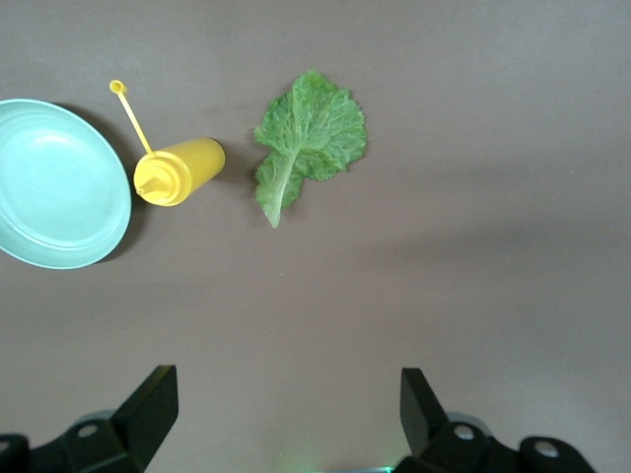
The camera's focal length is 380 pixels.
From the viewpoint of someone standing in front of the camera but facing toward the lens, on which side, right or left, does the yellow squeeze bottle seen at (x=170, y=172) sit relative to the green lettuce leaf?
Right

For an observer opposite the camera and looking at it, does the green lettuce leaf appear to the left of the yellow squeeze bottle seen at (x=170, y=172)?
Yes

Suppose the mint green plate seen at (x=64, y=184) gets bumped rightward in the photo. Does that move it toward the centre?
Yes

